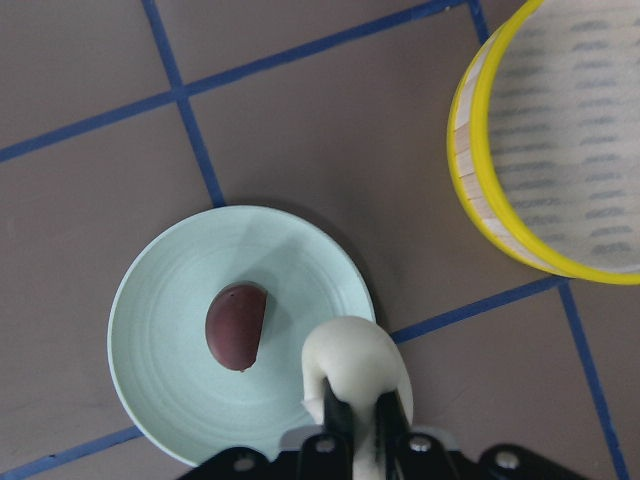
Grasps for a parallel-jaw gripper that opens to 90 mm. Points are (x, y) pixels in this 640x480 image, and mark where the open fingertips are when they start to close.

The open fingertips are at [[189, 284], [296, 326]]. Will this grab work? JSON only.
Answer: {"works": true}

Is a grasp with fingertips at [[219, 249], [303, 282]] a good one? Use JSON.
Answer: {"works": false, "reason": "slips"}

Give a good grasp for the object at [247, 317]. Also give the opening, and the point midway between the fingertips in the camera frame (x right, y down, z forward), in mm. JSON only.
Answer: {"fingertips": [[198, 312], [278, 325]], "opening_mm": 62, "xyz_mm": [-66, 61, 356]}

